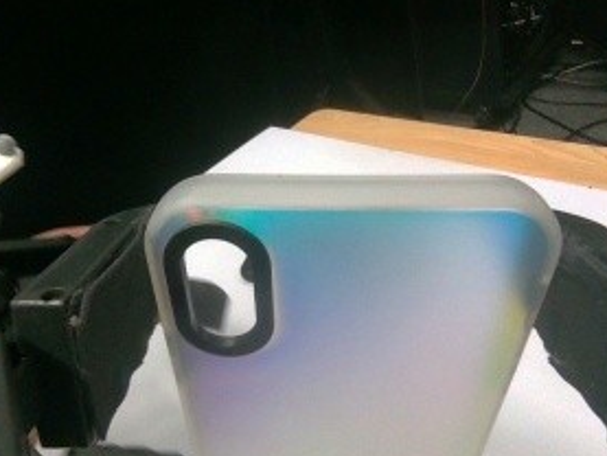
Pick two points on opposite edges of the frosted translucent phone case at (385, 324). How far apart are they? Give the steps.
True span ≈ 6.3 cm
Opposite edges: (163, 324), (531, 324)
Span in the image = 531 − 163 = 368 px
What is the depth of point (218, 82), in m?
1.307
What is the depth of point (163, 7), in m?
1.116
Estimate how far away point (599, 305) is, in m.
0.074
